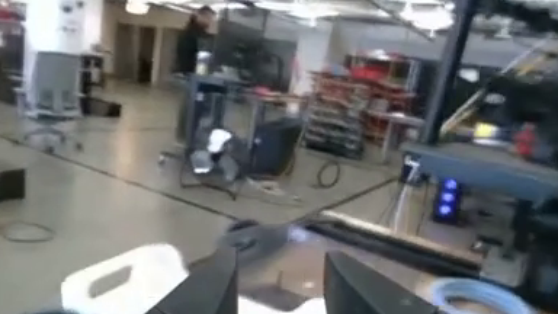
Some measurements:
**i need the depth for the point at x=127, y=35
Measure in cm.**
498.7cm

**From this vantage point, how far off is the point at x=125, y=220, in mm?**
2662mm

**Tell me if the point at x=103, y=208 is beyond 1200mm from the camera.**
Yes

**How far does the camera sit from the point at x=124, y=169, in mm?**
3514mm

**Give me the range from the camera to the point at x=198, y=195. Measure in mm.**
3193mm

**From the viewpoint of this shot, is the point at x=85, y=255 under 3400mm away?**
Yes

